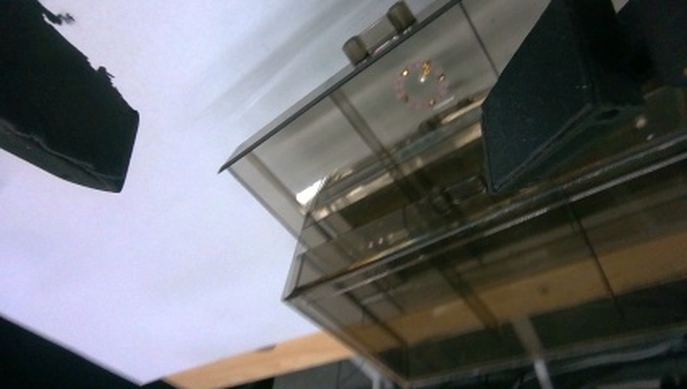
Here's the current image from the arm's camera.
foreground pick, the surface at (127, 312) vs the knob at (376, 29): The knob at (376, 29)
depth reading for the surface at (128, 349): 19 inches
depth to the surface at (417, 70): 8 inches
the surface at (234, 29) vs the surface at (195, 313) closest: The surface at (234, 29)
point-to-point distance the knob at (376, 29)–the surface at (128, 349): 22 inches
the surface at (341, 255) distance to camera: 8 inches
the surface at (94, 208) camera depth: 13 inches
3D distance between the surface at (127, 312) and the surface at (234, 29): 15 inches
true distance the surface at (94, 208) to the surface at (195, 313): 7 inches
